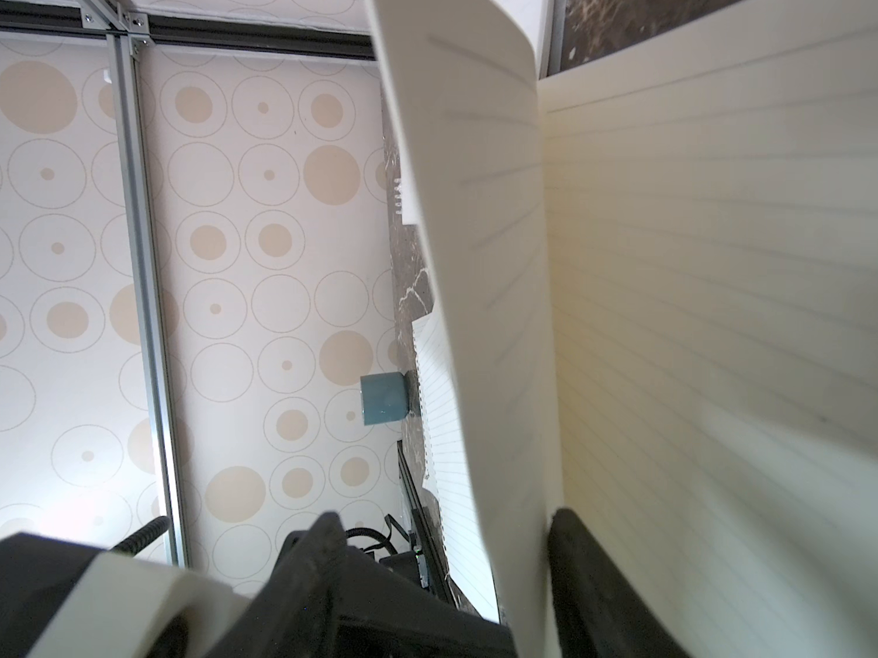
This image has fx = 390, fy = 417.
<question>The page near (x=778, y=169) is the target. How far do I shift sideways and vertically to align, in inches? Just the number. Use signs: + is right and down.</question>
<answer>2.8, -2.9</answer>
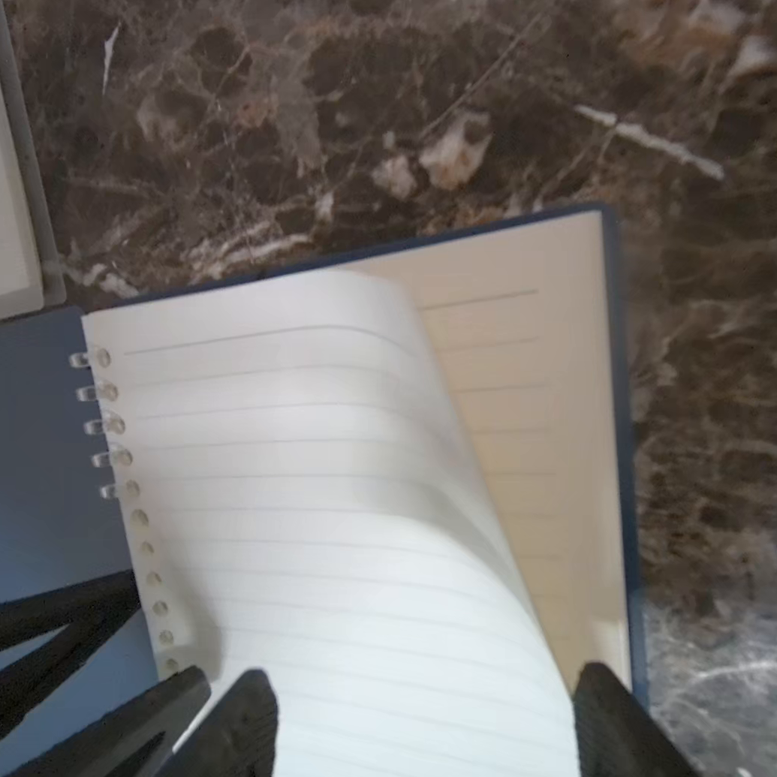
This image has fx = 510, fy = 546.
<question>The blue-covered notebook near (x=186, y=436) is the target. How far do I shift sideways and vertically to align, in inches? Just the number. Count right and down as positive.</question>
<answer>-2.8, -0.6</answer>
